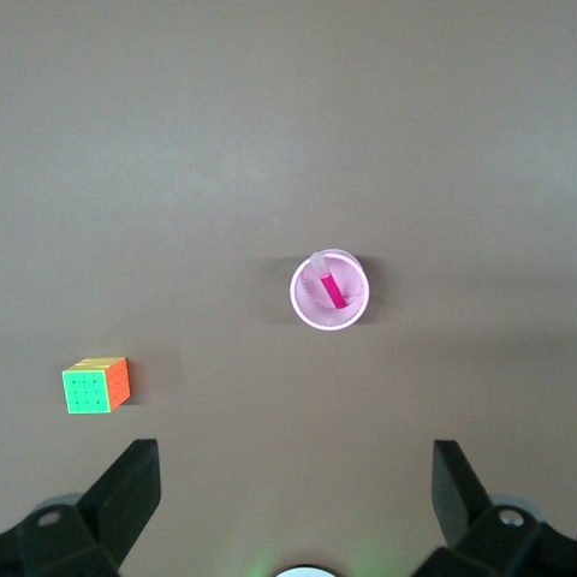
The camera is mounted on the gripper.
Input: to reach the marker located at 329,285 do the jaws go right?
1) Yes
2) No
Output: 1)
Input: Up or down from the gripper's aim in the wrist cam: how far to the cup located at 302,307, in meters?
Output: up: 0.011 metres
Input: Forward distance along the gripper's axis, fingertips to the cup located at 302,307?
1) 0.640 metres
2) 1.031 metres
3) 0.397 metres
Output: 3)
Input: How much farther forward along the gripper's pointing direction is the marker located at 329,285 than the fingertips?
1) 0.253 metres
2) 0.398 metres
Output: 2)
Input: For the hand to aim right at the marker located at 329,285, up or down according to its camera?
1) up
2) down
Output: 1)
